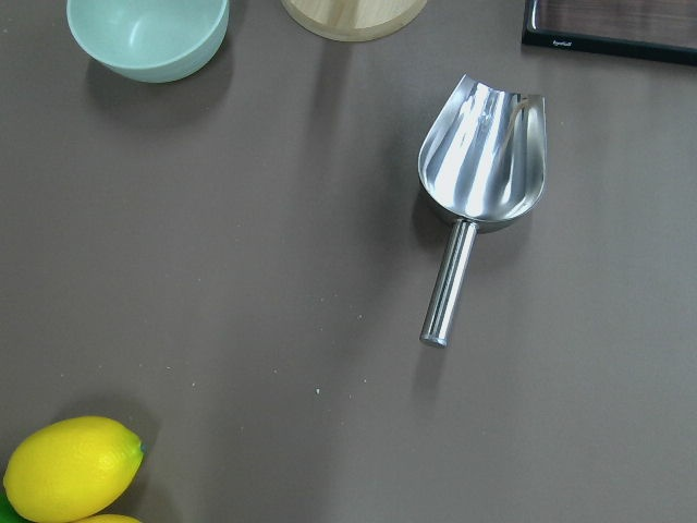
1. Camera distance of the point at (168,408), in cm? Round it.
roughly 39 cm
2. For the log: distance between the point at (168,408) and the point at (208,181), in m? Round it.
roughly 0.19 m
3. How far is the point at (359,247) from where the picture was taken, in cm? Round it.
roughly 41 cm
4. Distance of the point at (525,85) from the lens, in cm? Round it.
roughly 44 cm
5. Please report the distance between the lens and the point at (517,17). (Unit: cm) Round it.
roughly 46 cm
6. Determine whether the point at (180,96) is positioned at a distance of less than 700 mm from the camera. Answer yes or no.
yes
